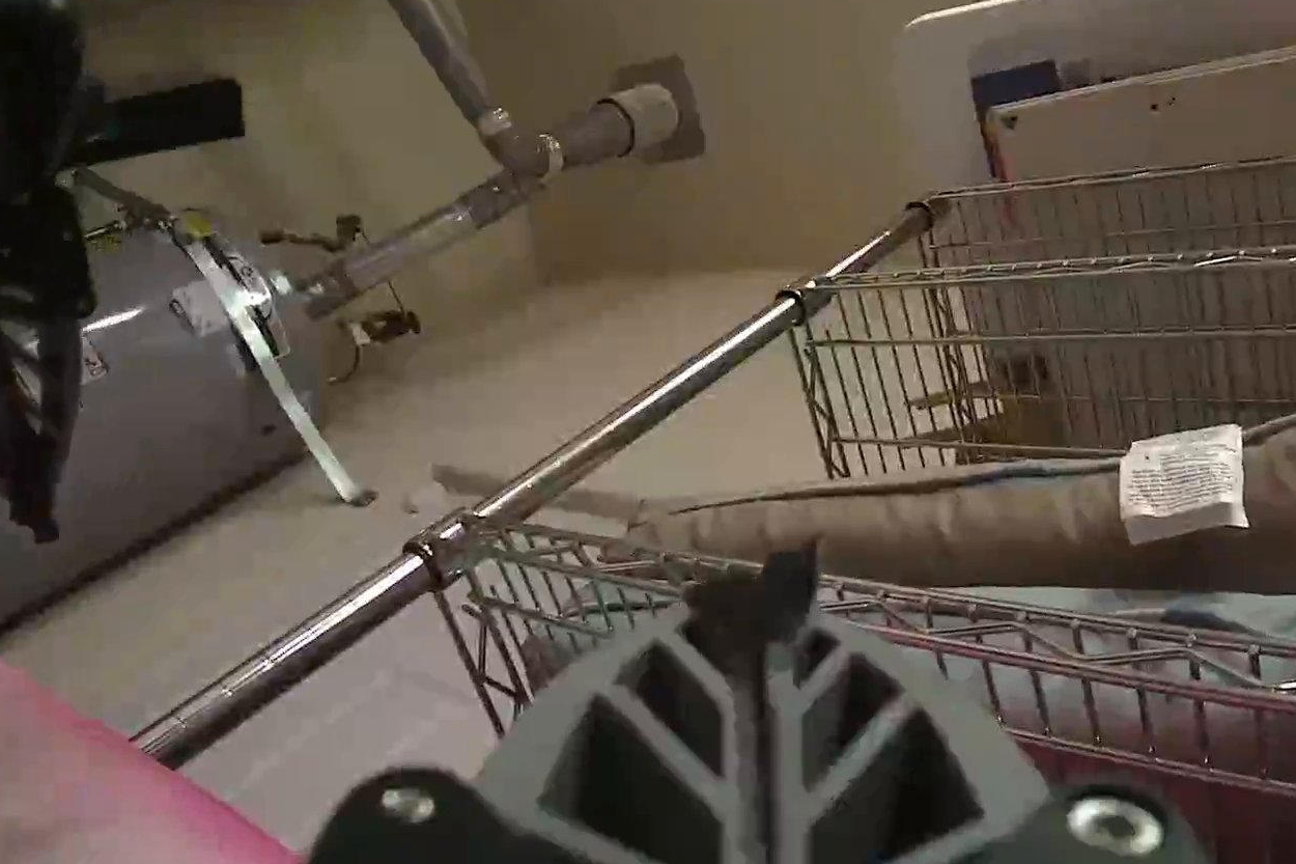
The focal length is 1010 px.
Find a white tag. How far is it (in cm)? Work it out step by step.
Location: (1177, 483)
Endpoints: (1120, 493), (1243, 474)
Apparent span = √((1243 − 1120)² + (493 − 474)²) = 124 px
Actual span ≈ 5.2 cm
Distance from the camera = focal length × actual span ÷ apparent span = 1010 × 5.2 ÷ 124 = 42.4 cm
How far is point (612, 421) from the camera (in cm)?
66.9
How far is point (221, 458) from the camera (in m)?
2.097
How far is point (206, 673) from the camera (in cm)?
154.2
